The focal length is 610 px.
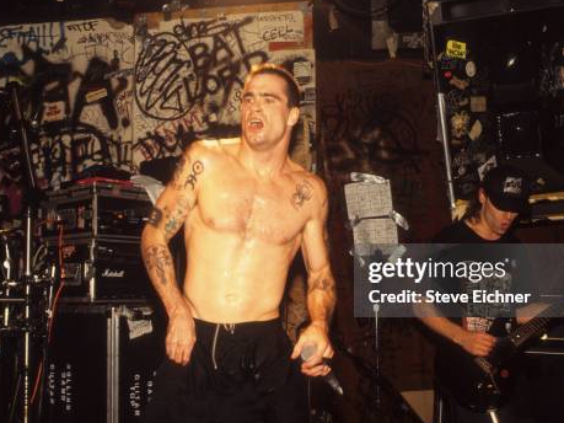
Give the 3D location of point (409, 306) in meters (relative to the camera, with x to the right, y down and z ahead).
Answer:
(1.27, 0.95, 6.11)

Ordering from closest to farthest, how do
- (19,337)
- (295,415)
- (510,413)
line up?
(295,415)
(510,413)
(19,337)

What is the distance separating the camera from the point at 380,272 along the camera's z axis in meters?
6.13

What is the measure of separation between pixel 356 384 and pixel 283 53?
11.6ft

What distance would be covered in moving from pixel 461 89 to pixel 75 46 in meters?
4.30

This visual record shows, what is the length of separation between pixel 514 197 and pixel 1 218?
484cm

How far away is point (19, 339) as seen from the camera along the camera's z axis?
19.3 ft

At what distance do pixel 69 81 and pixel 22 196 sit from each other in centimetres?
139

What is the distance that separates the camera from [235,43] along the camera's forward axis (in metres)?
6.67

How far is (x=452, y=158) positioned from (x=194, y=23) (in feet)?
10.4

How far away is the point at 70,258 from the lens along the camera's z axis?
5.39 metres

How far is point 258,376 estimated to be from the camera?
3.20 m

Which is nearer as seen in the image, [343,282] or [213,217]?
[213,217]

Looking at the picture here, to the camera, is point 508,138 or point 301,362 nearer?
point 301,362

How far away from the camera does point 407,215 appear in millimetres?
6385

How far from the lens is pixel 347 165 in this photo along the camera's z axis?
6.47 m

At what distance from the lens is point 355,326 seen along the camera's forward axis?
6.29 meters

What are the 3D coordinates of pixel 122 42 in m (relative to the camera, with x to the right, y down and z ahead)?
(-1.80, -1.91, 6.88)

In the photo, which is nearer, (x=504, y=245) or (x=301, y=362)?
(x=301, y=362)

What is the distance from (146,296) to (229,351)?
238 cm

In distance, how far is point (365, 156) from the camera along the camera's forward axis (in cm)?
647

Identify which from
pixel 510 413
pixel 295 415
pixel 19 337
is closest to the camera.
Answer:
pixel 295 415

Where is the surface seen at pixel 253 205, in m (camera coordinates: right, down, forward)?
(-0.16, -0.03, 3.50)
